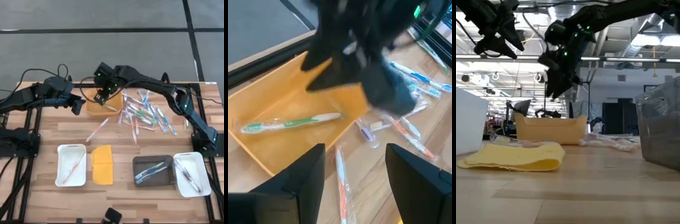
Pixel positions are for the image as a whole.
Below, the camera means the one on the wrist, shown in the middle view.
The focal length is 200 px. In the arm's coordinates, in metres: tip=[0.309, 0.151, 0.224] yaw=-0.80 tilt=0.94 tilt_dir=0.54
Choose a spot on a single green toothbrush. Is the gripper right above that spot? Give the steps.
Single green toothbrush: pixel (292, 122)
Spot straight below the gripper: (300, 205)
Gap right in the picture ≈ -0.029 m
Gap up in the picture ≈ 0.128 m
Picture right, in the arm's axes = (cos(yaw), sin(yaw)) = (cos(-0.80), sin(-0.80)) = (0.697, -0.717)
Picture up, in the arm's axes = (-sin(yaw), cos(yaw)) = (0.717, 0.697)
Move = gap right * picture right + gap up * picture up = -0.029 * (0.697, -0.717) + 0.128 * (0.717, 0.697) = (0.072, 0.110) m
New position = tip + move = (0.309, 0.151) + (0.072, 0.110) = (0.381, 0.261) m
Distance to move = sqrt(0.072^2 + 0.110^2) = 0.131 m
Lined up (within 0.02 m)? 0.131 >= 0.02, so no
